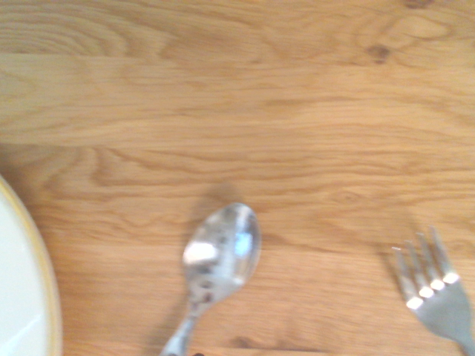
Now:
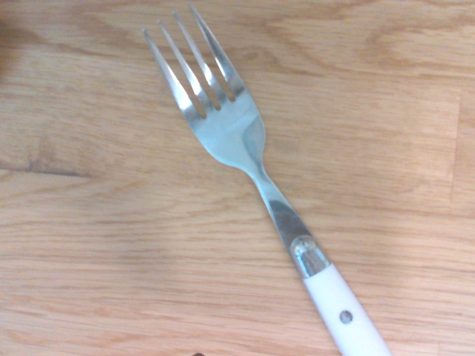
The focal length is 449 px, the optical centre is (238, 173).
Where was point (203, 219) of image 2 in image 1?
out of view
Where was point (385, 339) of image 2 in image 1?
out of view
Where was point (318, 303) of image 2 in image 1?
out of view
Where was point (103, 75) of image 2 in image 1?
[336, 268]
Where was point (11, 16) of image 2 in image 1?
[261, 222]
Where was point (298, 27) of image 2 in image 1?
out of view
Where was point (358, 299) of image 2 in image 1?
out of view
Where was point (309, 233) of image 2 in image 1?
out of view
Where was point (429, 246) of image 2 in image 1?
out of view
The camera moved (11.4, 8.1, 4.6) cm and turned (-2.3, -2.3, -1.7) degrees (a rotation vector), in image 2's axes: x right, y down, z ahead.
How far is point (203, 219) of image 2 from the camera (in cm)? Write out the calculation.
Match in image 1: out of view, so can't triangulate
Estimated depth ≈ 18.3 cm
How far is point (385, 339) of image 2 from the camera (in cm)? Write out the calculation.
Match in image 1: out of view, so can't triangulate
Estimated depth ≈ 18.1 cm
